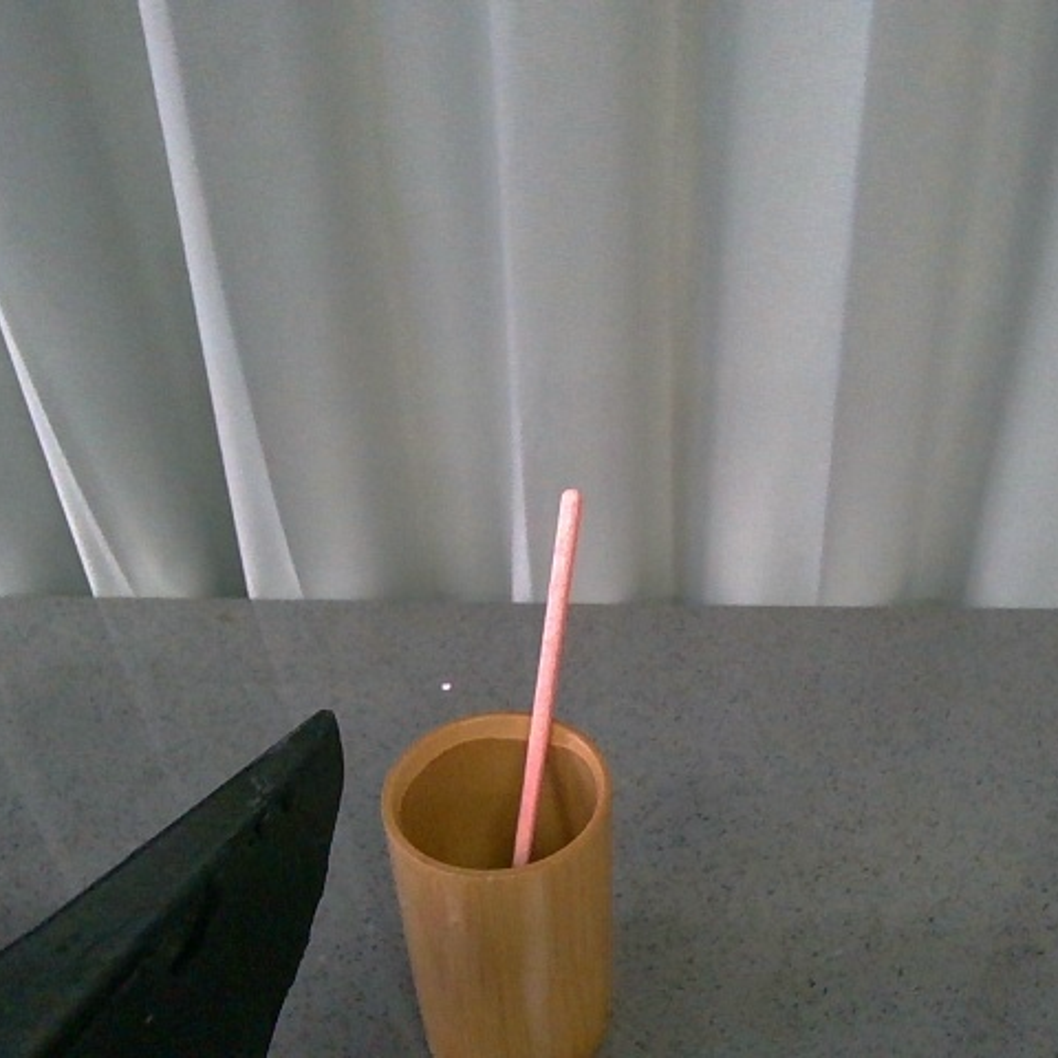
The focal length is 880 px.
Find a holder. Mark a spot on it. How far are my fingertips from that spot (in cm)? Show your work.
Where the fingertips would meet: at (682, 737), depth ~ 10.0 cm
Holder: at (499, 904), depth ~ 28.7 cm
Ahead = object depth - fingertip depth = 28.7 - 10.0 = 18.7 cm
Right of the fingertips ~ -4.5 cm
Down from the fingertips ~ 9.7 cm
Distance = sqrt(ahead**2 + right**2 + down**2) = sqrt(18.7**2 + (-4.5)**2 + 9.7**2) = 21.5 cm
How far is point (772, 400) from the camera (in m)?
0.571
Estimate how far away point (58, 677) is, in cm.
58.7
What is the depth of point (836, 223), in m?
0.500
